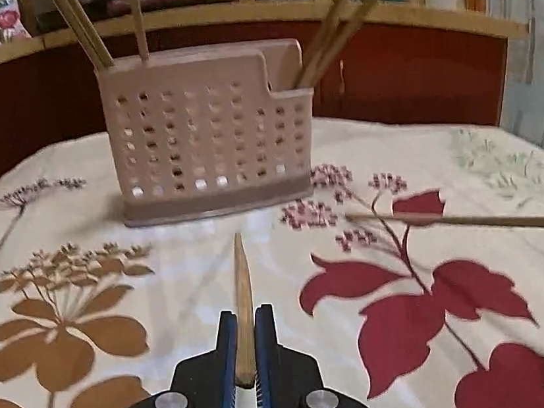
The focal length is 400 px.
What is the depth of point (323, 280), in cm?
28.1
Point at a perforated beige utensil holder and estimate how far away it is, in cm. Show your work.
Position in the image: (201, 137)
Edge pixels: (111, 146), (311, 113)
Apparent size = √((311 − 111)² + (146 − 113)²) = 203 px
Physical size ≈ 17.7 cm
Depth = focal length × physical size ÷ apparent size = 400 × 17.7 ÷ 203 = 34.9 cm
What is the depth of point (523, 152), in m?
0.479
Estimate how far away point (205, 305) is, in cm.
26.9
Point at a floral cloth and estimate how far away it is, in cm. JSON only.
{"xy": [8, 313], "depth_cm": 26.4}
